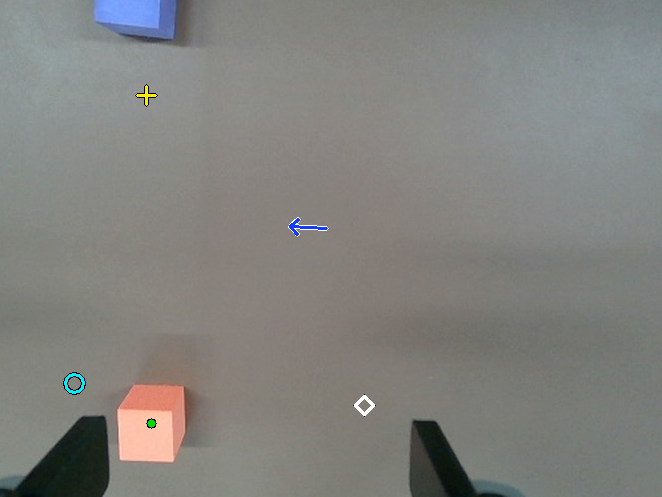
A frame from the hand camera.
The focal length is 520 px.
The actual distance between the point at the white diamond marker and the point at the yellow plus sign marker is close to 0.43 m.
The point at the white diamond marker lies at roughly 0.63 m from the camera.
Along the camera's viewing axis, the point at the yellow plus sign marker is 0.53 m out.
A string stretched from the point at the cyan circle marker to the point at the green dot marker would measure 0.12 m.
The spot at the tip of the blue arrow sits 0.57 m from the camera.
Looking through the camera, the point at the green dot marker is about 0.55 m away.
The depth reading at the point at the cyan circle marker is 0.60 m.
